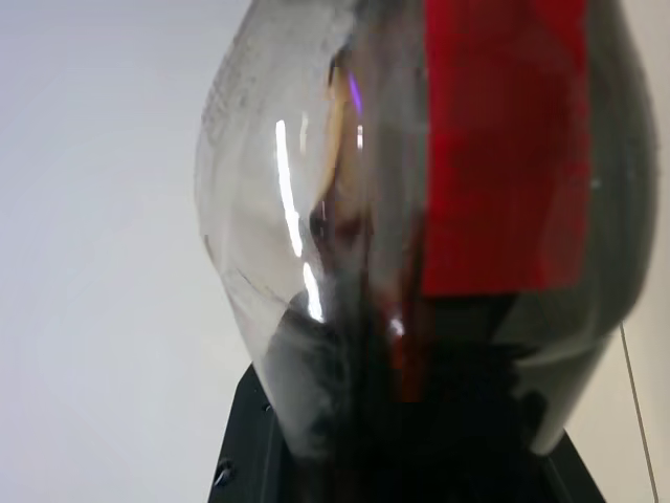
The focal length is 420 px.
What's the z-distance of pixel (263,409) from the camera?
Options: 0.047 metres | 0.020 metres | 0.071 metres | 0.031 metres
0.071 metres
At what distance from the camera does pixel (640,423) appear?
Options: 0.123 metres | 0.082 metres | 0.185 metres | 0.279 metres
0.279 metres
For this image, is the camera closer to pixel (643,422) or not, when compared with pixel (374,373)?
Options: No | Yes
No
